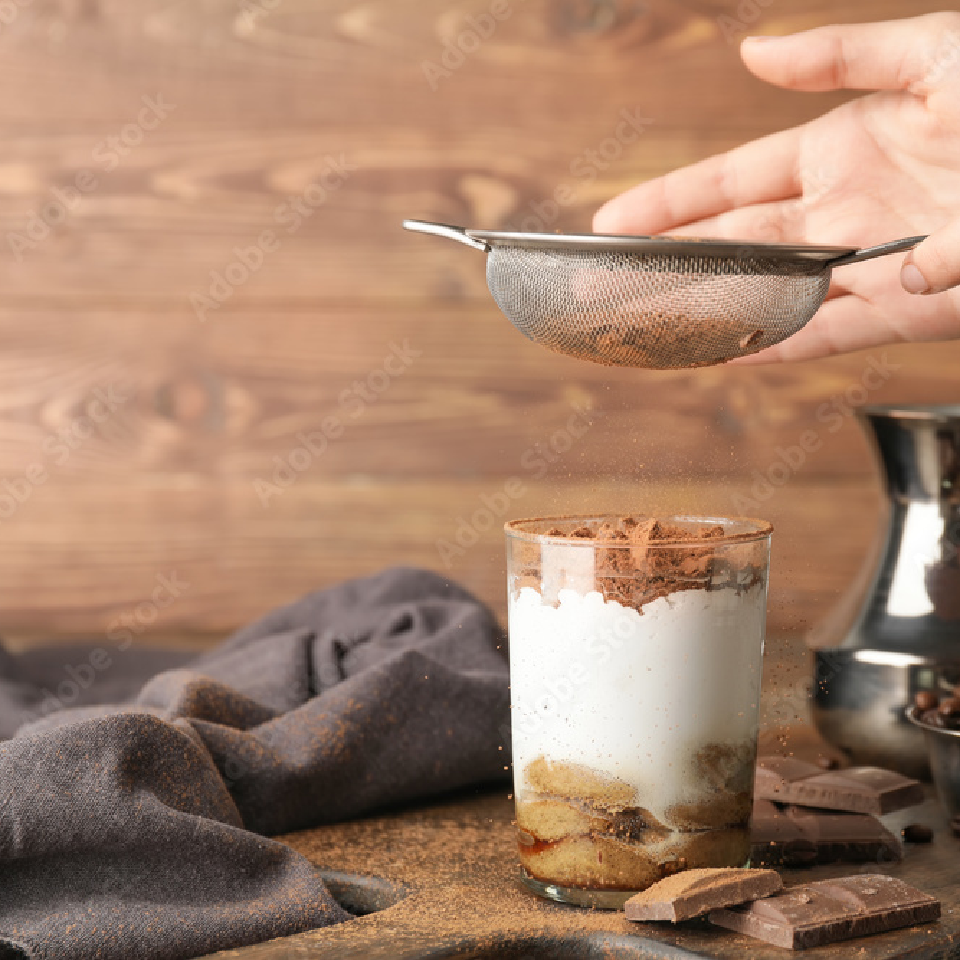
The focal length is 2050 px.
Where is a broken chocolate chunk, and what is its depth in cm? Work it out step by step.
Pixel: (829, 911)
Edge pixels: (714, 923), (936, 900)
Span in pixels = √((936 - 714)² + (923 - 900)²) = 223 px
True span ≈ 5.5 cm
Depth = focal length × true span / span in pixels = 2050 × 5.5 / 223 = 50.6 cm
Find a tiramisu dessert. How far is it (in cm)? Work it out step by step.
Pixel: (634, 695)
Edge pixels: (616, 903), (648, 517)
Span in pixels = √((648 - 616)² + (903 - 517)²) = 387 px
True span ≈ 10.0 cm
Depth = focal length × true span / span in pixels = 2050 × 10.0 / 387 = 53.0 cm
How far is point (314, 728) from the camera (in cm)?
59.6
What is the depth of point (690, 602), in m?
0.53
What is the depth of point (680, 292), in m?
0.54
